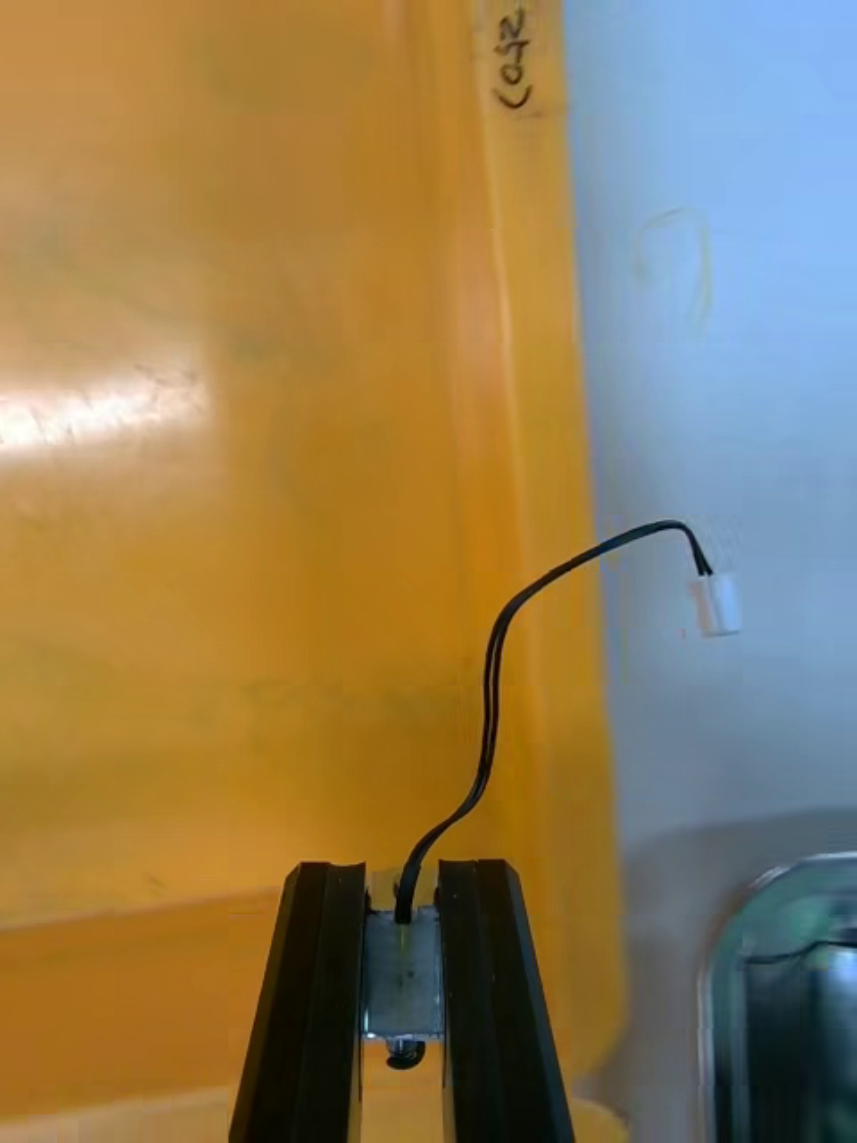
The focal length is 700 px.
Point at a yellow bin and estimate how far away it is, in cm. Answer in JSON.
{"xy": [284, 379], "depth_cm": 19.7}
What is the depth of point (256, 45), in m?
0.18
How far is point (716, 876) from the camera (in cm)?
23.7
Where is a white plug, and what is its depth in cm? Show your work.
Pixel: (718, 604)
Endpoints: (711, 576), (723, 634)
Size in the image = √((723 − 711)² + (634 − 576)²) = 59 px
Real size ≈ 1.9 cm
Depth = focal length × real size / size in the image = 700 × 1.9 / 59 = 22.5 cm
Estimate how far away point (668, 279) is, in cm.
20.2
